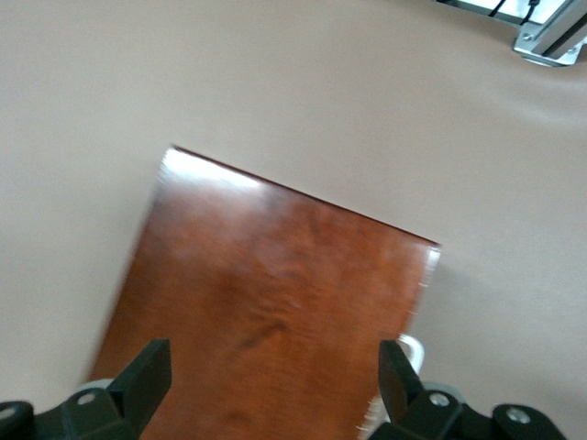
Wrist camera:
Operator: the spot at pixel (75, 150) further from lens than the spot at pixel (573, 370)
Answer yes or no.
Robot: Yes
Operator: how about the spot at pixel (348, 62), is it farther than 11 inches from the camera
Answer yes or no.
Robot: Yes
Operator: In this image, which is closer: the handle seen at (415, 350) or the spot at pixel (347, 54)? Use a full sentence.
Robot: Of the handle seen at (415, 350) and the spot at pixel (347, 54), the camera is closer to the handle seen at (415, 350).
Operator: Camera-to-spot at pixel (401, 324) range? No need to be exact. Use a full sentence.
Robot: The spot at pixel (401, 324) is at a depth of 12 inches.
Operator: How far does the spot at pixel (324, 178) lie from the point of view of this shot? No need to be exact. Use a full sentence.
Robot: In camera coordinates, the spot at pixel (324, 178) has a depth of 21 inches.
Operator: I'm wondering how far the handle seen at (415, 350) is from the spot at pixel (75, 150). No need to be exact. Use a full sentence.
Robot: The real-world distance between the spot at pixel (75, 150) and the handle seen at (415, 350) is approximately 23 inches.
